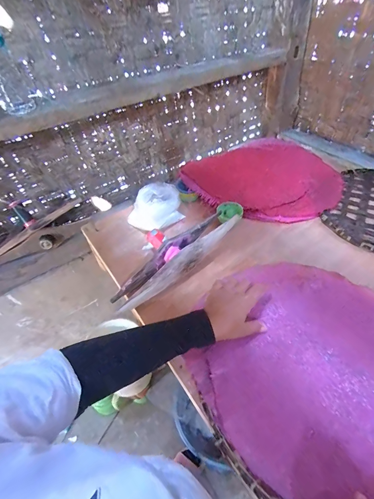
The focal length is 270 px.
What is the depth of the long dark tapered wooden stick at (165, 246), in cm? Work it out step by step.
Edges: (111, 303), (216, 212)
Physical size ~ 28.5 cm
Size in pixels = sqrt((216 - 111)**2 + (303 - 212)**2) = 139 px
Depth = focal length * physical size / size in pixels = 270 * 28.5 / 139 = 55.4 cm
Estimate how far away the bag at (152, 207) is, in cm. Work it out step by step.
Edges: (128, 216), (184, 216)
Physical size ~ 14.1 cm
Size in pixels = 184 - 128 = 56 px
Depth = focal length * physical size / size in pixels = 270 * 14.1 / 56 = 68.0 cm
